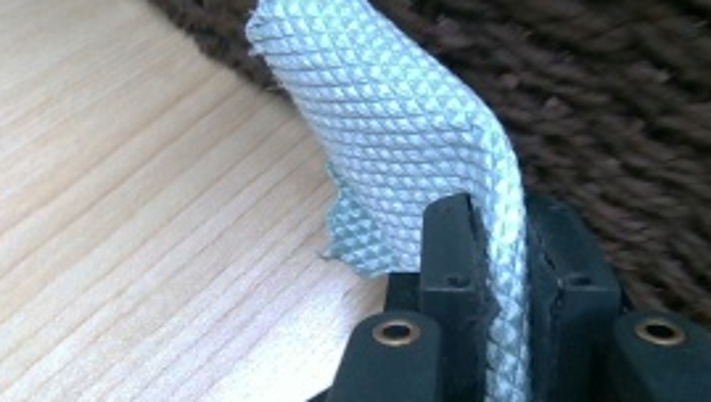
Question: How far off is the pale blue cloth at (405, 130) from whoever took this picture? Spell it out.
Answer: Ten centimetres

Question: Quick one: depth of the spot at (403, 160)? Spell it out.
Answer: Eleven centimetres

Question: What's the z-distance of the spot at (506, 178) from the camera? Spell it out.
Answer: Nine centimetres

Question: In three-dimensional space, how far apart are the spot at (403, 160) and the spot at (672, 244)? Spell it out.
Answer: Six centimetres

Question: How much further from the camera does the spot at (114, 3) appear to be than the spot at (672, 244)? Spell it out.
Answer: Nine centimetres

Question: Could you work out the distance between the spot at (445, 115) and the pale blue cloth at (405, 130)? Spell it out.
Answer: One centimetre

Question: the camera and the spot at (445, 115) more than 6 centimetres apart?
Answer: Yes

